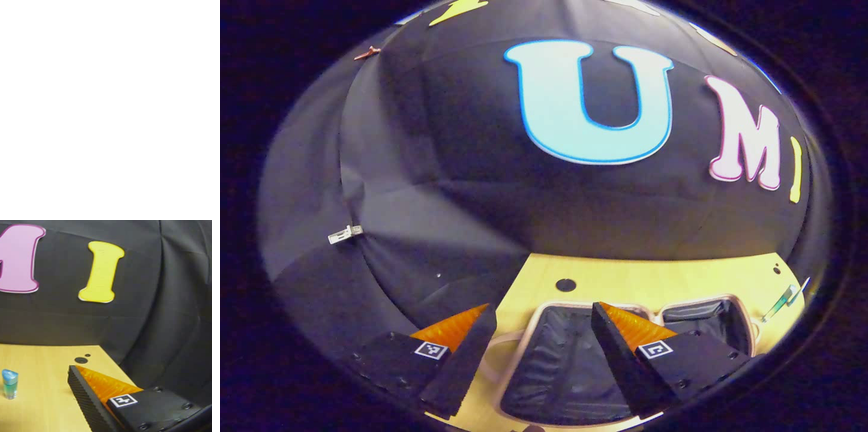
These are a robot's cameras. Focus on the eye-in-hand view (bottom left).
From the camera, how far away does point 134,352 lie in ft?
3.237

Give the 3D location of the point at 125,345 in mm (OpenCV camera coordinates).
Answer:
(122, 127, 942)

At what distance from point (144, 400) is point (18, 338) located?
0.636 metres

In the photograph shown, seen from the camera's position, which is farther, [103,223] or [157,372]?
[157,372]

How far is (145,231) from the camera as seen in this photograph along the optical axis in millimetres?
667

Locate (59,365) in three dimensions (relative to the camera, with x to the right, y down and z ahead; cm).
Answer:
(-17.0, 17.2, 59.2)

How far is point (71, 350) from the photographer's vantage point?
2.372 feet

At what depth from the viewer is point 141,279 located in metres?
0.766

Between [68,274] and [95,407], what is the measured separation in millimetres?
552

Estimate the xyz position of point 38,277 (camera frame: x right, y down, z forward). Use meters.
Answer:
(-0.225, -0.193, 0.500)

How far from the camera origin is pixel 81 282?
598mm

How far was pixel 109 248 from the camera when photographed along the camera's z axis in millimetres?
598

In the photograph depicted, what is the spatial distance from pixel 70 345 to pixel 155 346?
0.485 meters

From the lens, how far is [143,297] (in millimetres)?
823

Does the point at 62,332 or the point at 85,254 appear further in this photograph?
the point at 62,332

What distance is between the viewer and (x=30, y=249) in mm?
437

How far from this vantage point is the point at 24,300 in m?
0.513

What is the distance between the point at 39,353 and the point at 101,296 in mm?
375

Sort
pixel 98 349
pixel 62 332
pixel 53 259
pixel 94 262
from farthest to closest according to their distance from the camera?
pixel 98 349
pixel 62 332
pixel 94 262
pixel 53 259

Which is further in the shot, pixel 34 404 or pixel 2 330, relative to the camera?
pixel 2 330

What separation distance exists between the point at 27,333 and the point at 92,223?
57.1 centimetres

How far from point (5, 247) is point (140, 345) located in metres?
0.880

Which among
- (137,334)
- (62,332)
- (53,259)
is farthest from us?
(137,334)
